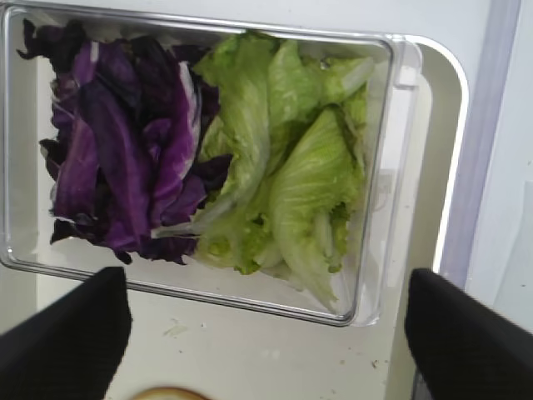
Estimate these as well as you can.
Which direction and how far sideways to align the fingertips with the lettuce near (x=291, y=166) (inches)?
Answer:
0.4 inches right
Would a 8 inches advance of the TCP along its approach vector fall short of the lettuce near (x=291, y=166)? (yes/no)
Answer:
No
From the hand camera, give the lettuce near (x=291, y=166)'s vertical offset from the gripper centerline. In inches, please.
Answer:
0.5 inches up
